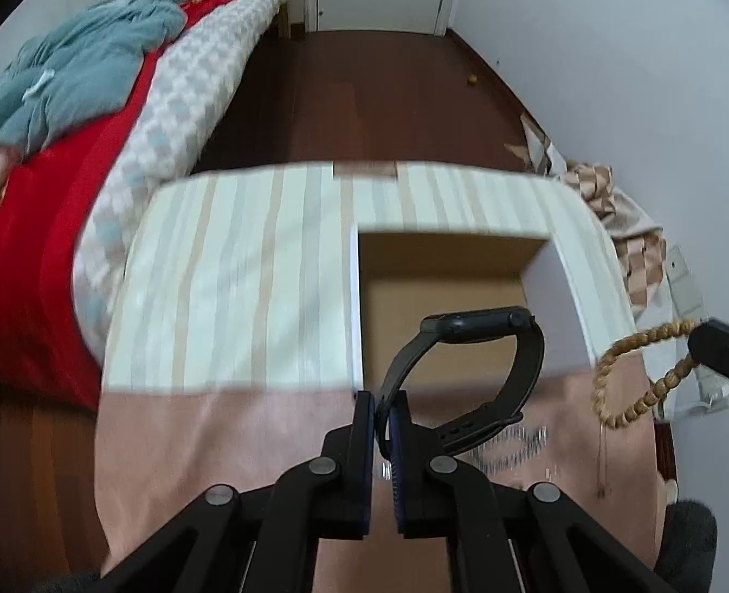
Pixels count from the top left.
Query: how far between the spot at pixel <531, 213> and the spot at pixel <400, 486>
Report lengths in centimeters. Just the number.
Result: 37.8
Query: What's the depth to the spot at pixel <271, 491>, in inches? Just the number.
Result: 2.8
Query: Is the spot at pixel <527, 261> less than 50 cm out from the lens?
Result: yes
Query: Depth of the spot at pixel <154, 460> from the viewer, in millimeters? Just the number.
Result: 215
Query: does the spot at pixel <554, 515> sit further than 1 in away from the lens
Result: yes
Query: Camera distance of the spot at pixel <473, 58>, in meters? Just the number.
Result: 1.490
